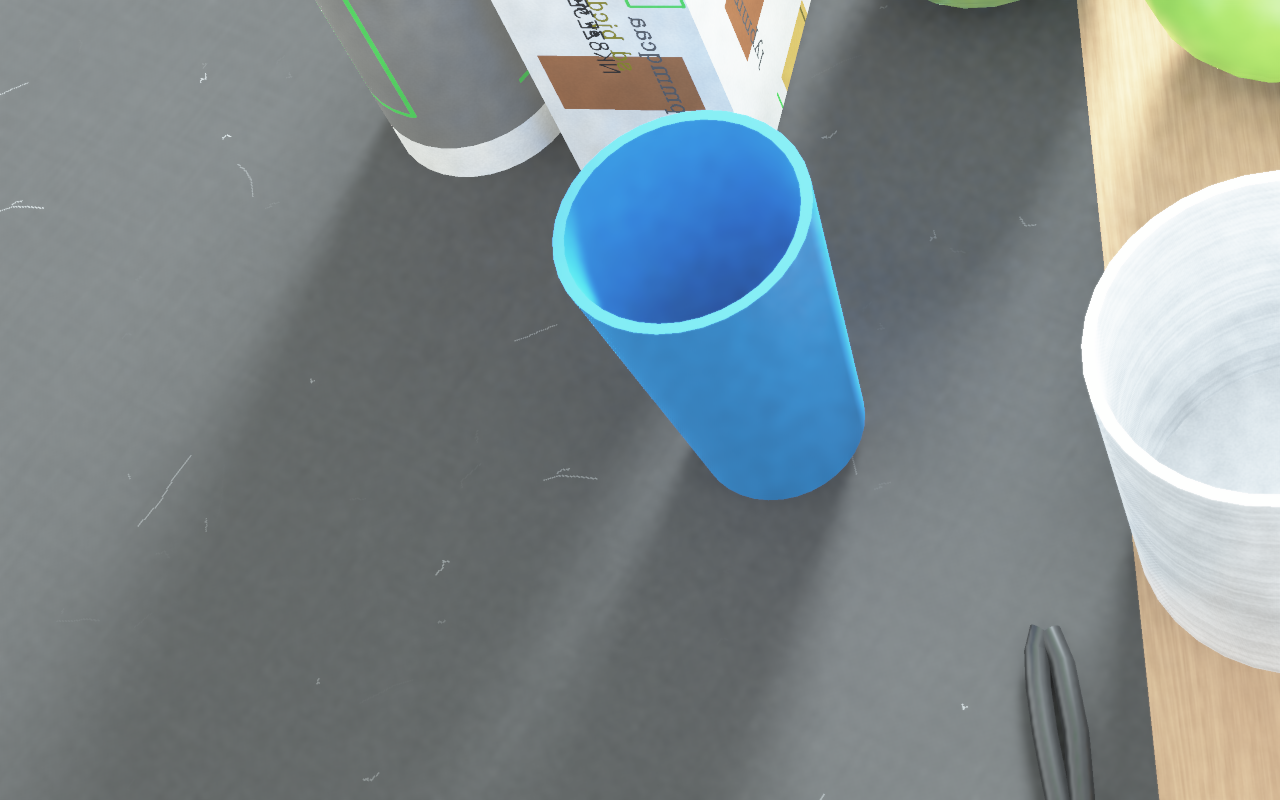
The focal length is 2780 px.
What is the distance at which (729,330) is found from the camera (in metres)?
0.67

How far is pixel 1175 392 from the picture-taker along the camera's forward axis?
2.354 feet

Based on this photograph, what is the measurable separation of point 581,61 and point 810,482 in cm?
13.7

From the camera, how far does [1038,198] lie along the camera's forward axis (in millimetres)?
785

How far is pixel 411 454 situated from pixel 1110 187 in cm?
21.3

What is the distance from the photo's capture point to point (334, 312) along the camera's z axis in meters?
0.84

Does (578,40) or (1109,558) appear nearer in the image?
(1109,558)

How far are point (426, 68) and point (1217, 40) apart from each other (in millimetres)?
225

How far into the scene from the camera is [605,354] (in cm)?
80.1

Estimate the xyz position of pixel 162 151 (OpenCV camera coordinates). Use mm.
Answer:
(-154, -80, 895)

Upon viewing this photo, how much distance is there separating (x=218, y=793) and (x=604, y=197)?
19.8 centimetres

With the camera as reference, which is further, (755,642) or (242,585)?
(242,585)

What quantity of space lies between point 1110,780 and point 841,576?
0.09 meters

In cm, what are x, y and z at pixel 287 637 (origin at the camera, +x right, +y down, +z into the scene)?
(-9.9, 6.7, 78.2)

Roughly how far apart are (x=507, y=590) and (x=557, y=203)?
131mm

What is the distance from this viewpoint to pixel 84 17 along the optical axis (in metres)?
0.94

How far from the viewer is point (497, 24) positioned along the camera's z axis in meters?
0.81

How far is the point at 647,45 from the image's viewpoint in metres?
0.77

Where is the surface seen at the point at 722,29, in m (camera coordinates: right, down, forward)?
(0.023, -0.103, 0.776)

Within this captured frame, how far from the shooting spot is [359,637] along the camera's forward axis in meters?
0.78
